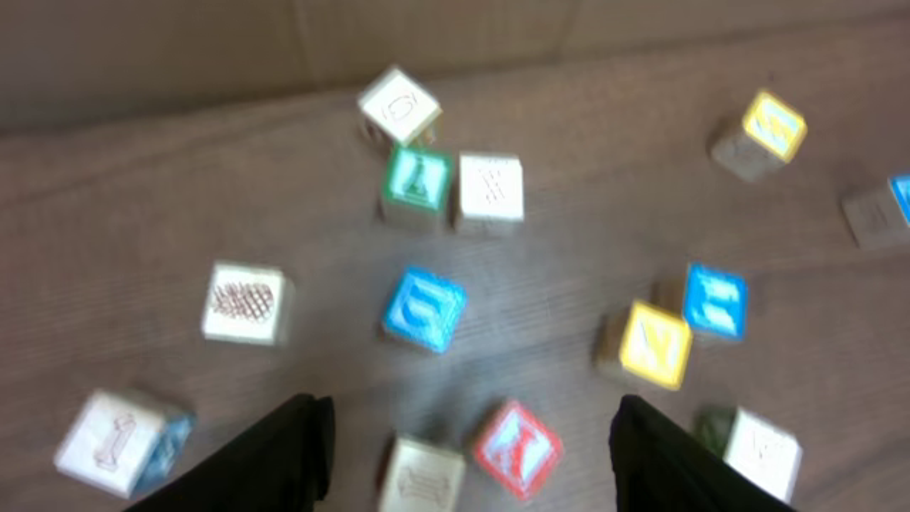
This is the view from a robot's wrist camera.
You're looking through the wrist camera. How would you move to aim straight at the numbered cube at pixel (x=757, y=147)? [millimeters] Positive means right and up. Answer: [166, 16]
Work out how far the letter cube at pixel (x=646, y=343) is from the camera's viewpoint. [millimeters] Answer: 214
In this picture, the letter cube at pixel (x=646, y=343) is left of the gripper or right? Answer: right
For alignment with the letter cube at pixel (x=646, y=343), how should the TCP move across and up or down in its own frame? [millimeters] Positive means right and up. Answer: [89, -58]
